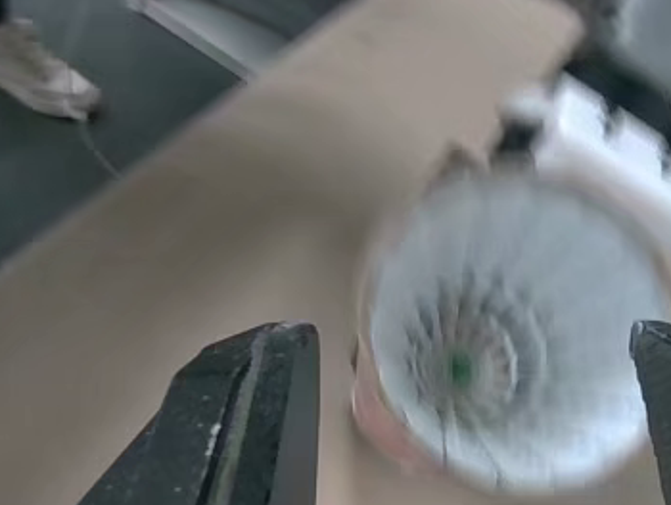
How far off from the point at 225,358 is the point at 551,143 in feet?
0.47

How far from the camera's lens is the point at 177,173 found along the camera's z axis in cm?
32.6

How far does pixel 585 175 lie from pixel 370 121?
0.664 ft

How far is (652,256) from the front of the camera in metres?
0.18

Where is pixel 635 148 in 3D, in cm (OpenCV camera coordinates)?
(8.3, -2.9, 20.4)

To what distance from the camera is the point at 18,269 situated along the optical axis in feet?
0.93

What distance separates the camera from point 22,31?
1187 mm

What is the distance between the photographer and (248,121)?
1.174 feet

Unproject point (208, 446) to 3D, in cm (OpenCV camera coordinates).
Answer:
(-1.1, 1.7, 6.7)

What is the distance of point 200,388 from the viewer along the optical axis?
0.245ft

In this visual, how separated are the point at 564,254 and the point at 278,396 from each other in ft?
0.42

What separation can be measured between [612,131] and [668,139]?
4.0cm

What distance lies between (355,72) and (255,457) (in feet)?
1.18

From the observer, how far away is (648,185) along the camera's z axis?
19.4cm

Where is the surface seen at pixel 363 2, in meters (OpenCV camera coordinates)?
(0.017, -0.146, 0.447)

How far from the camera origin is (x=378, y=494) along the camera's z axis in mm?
266

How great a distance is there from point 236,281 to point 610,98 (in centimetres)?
15.5

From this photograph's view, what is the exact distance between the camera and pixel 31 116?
118.0 cm
